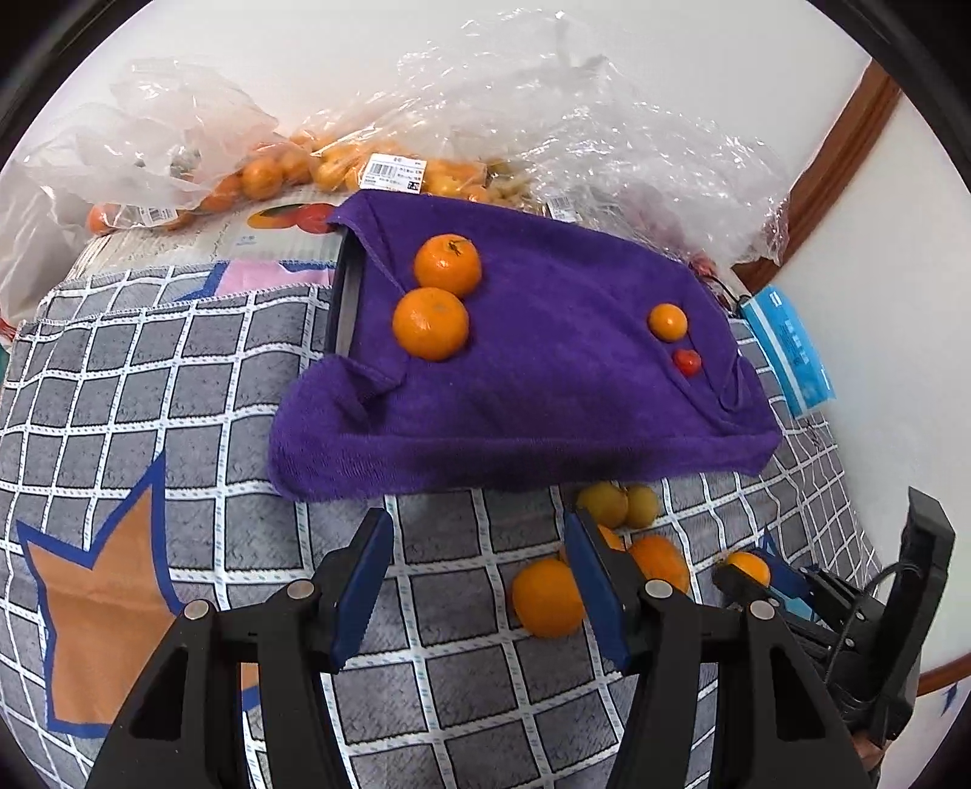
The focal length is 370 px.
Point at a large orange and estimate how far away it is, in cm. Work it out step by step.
Position in the image: (429, 324)
Endpoints: (394, 311), (467, 336)
Apparent size = √((467 - 394)² + (336 - 311)²) = 77 px
True size ≈ 4.1 cm
Distance = focal length · true size / apparent size = 370 · 4.1 / 77 = 19.7 cm
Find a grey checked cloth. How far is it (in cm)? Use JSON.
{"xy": [449, 697], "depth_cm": 12.5}
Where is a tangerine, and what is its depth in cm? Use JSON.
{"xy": [547, 604], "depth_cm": 13.9}
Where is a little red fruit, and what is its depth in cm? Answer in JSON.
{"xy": [686, 360], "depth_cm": 25.8}
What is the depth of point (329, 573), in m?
0.080
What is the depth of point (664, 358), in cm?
26.5
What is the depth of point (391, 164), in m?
0.260
